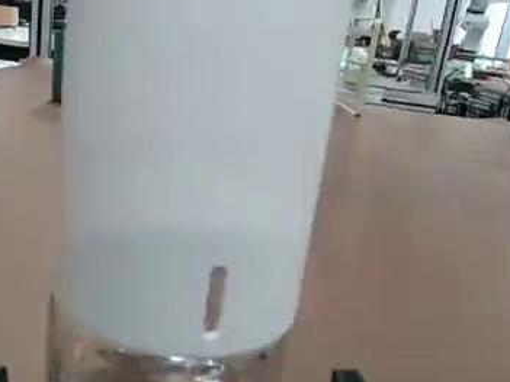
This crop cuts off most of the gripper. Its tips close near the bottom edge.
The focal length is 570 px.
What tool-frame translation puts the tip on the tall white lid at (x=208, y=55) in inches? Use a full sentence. My fingers reach the tall white lid at (x=208, y=55) once I move 0.4 inches right, 3.2 inches up and 1.7 inches back.
